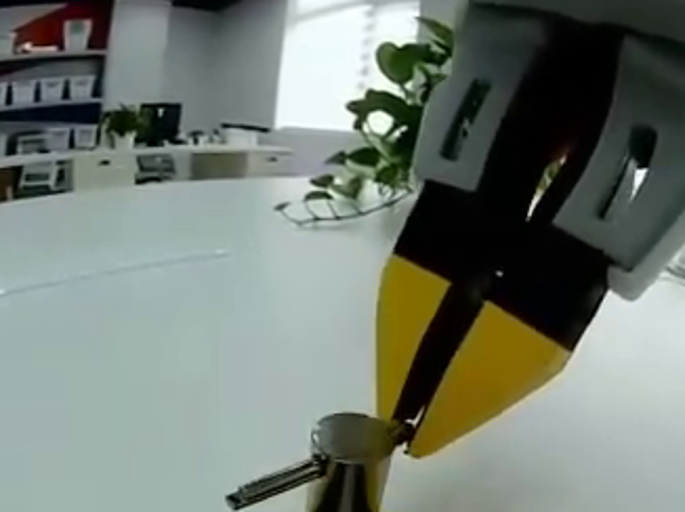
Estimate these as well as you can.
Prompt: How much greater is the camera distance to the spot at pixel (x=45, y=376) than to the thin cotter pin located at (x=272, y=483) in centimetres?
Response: About 11.6 cm.

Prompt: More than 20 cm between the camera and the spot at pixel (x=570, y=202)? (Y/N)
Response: N

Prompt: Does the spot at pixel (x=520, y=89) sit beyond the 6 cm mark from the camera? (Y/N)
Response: Y

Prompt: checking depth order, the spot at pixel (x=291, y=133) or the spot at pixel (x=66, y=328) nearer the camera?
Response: Looks like the spot at pixel (x=66, y=328).

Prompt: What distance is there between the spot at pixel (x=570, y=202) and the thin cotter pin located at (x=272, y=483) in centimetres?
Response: Estimated: 8.9 cm.

